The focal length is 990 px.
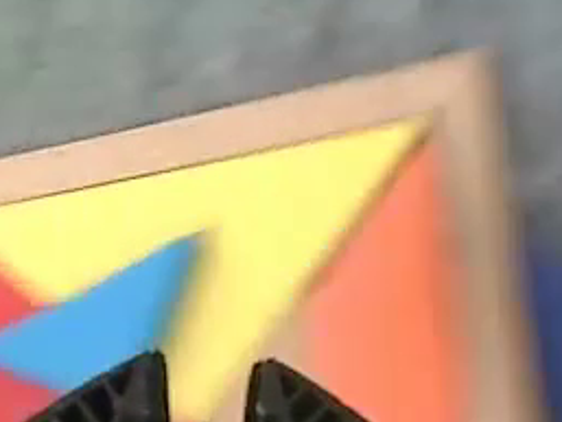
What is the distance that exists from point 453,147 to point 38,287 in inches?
3.41

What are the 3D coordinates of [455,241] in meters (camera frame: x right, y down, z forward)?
(0.031, 0.005, 0.180)

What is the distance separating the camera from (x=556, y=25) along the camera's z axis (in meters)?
0.190

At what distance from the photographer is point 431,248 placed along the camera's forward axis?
0.181 meters

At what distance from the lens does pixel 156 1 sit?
0.210 m

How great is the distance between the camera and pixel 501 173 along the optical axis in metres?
0.183

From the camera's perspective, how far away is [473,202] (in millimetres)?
180

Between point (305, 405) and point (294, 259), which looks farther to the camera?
point (294, 259)

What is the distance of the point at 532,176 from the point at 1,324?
10.9 cm

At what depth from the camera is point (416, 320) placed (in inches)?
7.07

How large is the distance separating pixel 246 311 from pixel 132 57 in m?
0.061

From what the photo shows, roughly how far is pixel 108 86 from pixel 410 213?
0.071 m

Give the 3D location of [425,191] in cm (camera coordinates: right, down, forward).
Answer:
(2.6, -0.4, 18.2)

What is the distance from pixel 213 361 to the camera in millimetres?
188

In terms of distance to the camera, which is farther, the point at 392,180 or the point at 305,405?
the point at 392,180

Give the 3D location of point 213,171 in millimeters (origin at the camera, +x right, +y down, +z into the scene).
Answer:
(-13, -8, 192)

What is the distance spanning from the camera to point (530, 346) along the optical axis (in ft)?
0.582

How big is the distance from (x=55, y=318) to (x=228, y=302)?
0.036m

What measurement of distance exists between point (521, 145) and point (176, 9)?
76mm

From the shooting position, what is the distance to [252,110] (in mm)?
193
